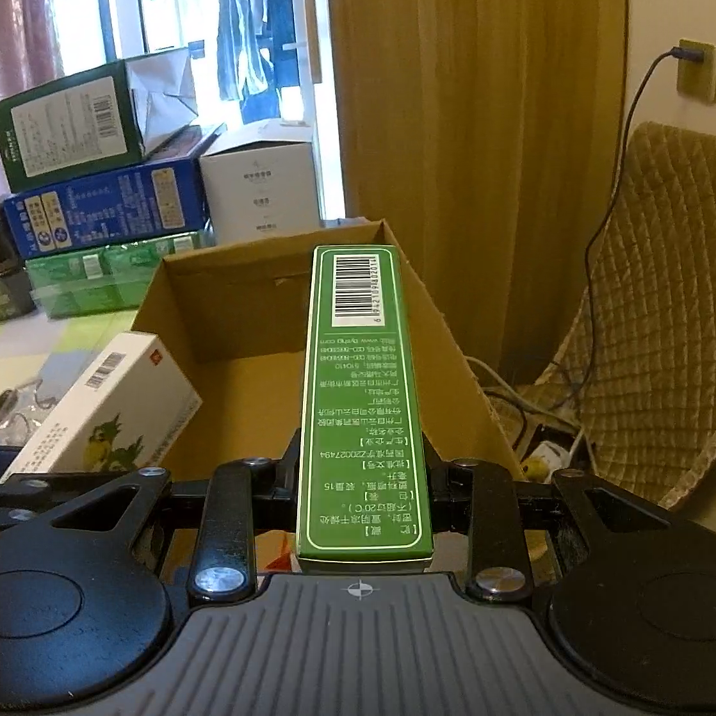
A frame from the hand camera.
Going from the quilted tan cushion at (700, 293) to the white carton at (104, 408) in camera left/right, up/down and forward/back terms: 536 millimeters left, 71 millimeters down and 366 millimeters back.
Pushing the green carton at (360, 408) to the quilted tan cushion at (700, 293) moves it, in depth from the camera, farther
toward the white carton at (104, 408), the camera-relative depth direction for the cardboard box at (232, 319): closer
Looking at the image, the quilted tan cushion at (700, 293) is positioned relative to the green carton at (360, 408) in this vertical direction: up.
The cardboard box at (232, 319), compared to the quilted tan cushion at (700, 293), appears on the left side in the image.
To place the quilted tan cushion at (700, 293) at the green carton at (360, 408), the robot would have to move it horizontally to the left in the image.
